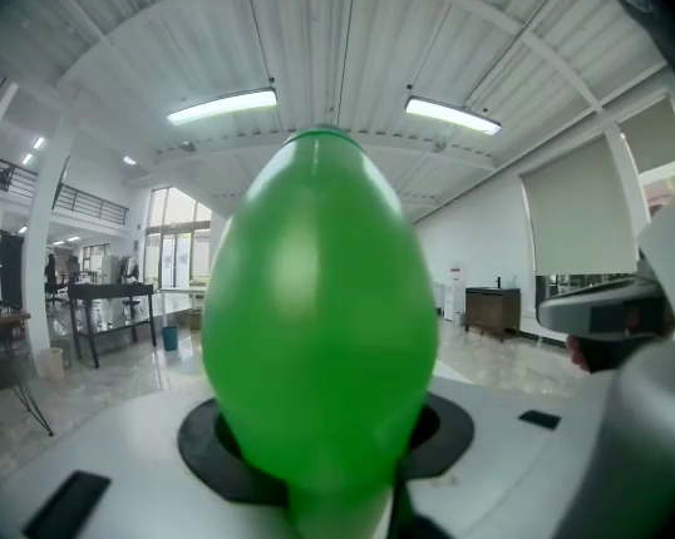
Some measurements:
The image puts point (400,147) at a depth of 7.8 ft.
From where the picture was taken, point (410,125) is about 7.0 ft away.
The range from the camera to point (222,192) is 12.6 ft.
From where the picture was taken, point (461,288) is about 12.8 ft away.
